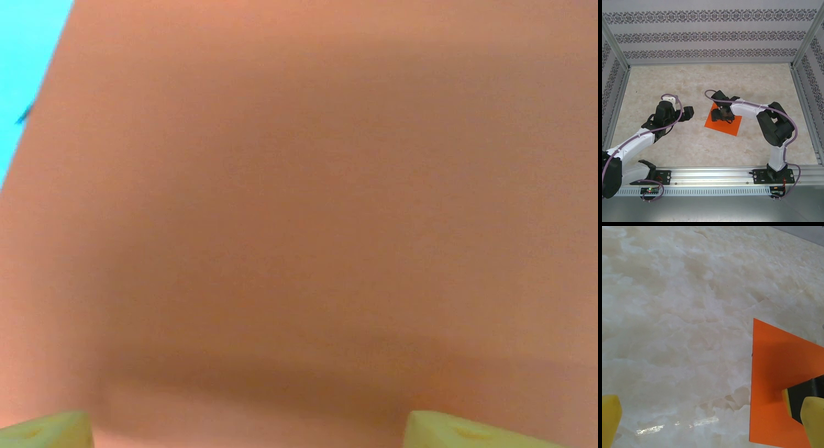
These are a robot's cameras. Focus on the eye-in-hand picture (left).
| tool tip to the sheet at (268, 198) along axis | 1.9 centimeters |
